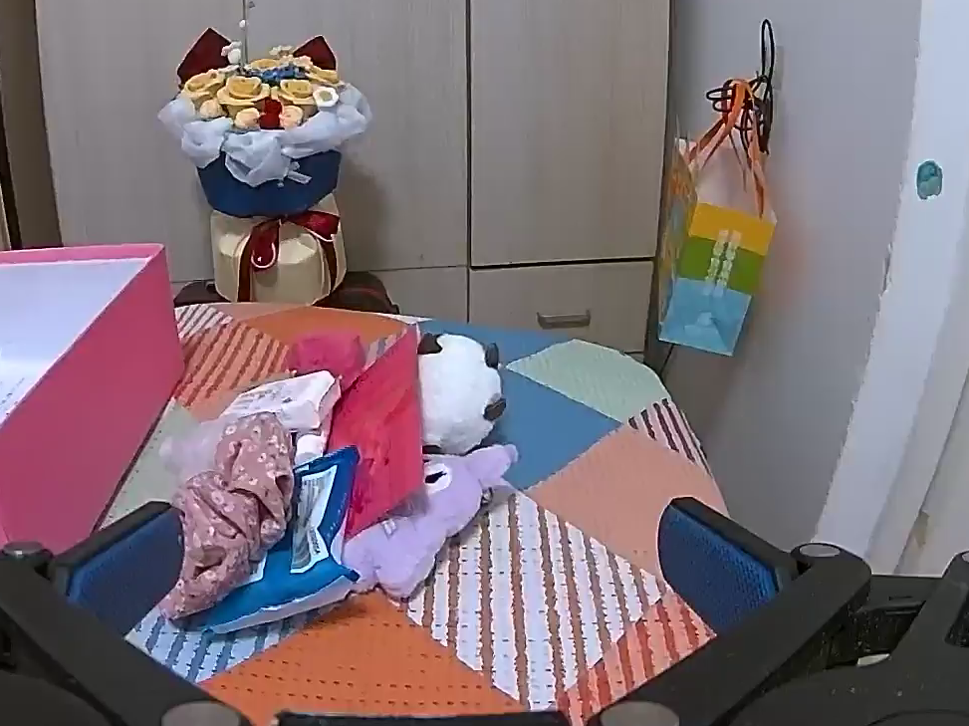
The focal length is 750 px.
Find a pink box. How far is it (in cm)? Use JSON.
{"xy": [23, 335], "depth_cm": 59.3}
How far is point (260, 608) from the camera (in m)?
0.334
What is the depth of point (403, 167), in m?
1.214
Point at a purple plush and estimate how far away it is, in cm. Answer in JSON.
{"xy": [394, 556], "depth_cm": 37.9}
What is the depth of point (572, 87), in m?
1.183
